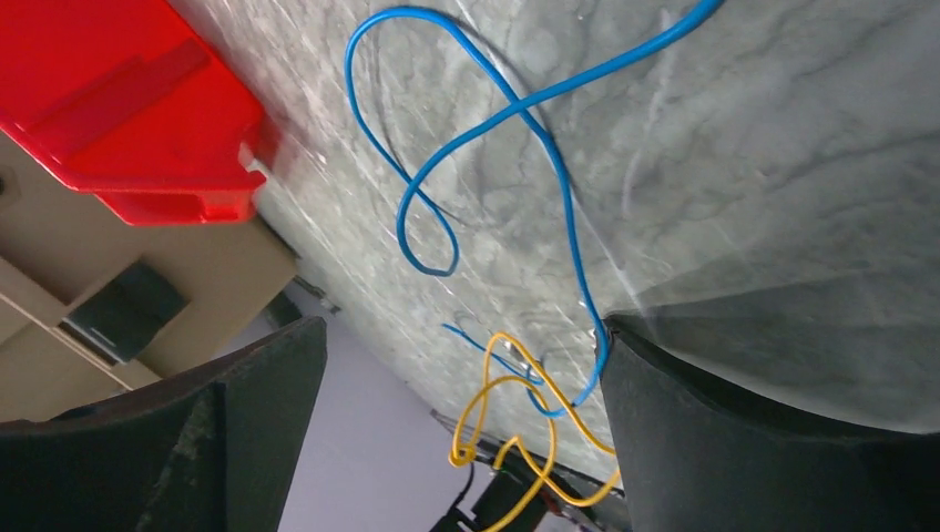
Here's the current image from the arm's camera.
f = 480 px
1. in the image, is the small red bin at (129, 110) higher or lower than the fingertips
higher
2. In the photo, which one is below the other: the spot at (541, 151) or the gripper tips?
the gripper tips
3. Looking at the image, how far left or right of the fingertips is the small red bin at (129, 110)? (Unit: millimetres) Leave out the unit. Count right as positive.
-131
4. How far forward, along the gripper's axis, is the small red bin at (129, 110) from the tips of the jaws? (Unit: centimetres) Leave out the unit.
8.3
